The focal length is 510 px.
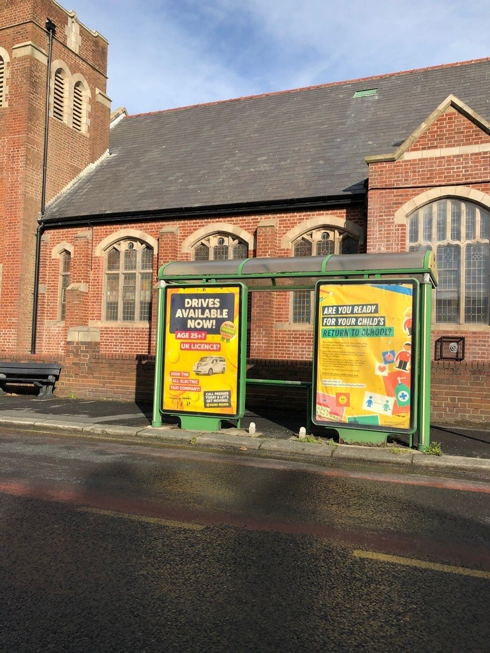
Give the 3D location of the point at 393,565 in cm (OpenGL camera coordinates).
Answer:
(113, -182, -386)

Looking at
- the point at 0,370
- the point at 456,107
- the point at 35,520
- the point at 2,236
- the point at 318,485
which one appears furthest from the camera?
the point at 2,236

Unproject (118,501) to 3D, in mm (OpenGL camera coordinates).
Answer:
(-1310, -1821, -5270)

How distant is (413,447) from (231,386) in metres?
3.19

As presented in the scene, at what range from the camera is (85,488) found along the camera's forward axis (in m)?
5.70

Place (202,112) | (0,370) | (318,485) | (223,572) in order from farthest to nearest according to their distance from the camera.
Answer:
(202,112) > (0,370) > (318,485) > (223,572)

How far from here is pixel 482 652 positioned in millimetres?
2770

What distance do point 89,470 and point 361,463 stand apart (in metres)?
3.80

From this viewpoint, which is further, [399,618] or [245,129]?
[245,129]

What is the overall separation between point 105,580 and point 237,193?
1275 cm

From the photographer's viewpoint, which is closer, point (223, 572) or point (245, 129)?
point (223, 572)

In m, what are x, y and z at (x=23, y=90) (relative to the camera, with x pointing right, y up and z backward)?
(-7.51, 8.02, -17.20)

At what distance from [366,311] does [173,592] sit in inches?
229

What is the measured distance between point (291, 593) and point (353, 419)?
198 inches

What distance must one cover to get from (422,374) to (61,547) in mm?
5913

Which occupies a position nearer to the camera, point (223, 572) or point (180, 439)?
point (223, 572)

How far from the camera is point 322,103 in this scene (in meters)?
18.2

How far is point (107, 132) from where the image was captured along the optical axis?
819 inches

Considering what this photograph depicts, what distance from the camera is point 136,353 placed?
15.8 meters

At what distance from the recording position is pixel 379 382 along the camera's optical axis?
808 cm

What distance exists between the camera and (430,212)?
1224 centimetres

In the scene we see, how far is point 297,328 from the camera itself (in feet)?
45.1

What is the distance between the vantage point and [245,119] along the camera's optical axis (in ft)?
62.2
